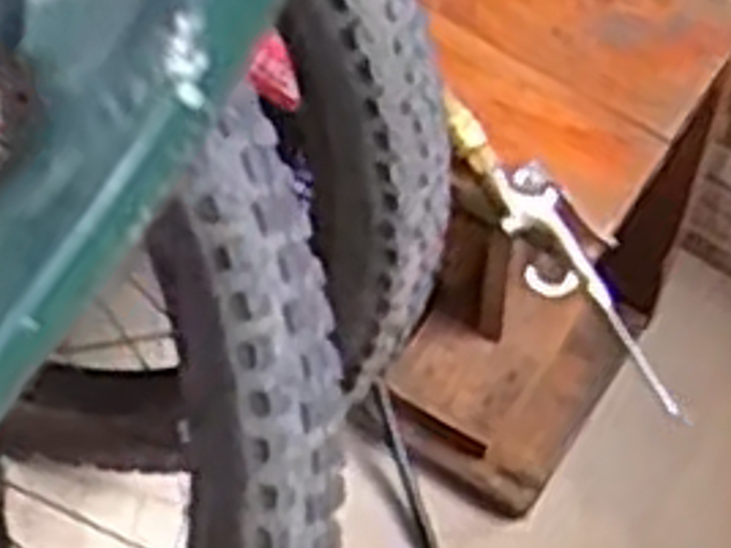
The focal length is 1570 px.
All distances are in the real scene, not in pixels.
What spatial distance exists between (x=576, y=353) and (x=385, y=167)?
47.8 cm

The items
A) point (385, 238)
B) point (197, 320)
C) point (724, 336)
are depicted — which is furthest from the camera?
point (724, 336)

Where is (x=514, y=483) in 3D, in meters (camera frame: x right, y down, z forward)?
(0.113, 0.159, 1.190)

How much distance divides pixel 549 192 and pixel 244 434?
0.232 metres

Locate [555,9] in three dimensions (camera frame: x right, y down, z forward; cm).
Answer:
(11.7, -16.3, 95.7)

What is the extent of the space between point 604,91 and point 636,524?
41.3 centimetres

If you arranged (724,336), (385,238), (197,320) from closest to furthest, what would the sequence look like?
1. (197,320)
2. (385,238)
3. (724,336)

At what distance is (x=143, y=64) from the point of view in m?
0.244

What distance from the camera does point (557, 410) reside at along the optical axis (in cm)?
122.1

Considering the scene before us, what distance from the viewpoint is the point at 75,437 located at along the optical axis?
3.767 ft

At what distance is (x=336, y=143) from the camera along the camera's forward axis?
0.831 metres

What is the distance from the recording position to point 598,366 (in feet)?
4.140

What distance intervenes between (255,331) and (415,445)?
494 millimetres

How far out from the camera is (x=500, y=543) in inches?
46.95

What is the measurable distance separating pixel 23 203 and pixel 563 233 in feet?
2.067

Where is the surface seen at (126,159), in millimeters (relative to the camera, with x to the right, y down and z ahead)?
(-37, -18, 252)

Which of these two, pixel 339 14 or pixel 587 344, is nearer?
pixel 339 14

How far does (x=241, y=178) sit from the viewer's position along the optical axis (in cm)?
72.4

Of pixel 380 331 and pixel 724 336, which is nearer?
pixel 380 331

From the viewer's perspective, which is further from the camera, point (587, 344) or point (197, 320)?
point (587, 344)

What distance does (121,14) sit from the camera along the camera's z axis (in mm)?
239

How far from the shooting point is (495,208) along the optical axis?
87.7 cm

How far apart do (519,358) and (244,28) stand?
99.1 cm
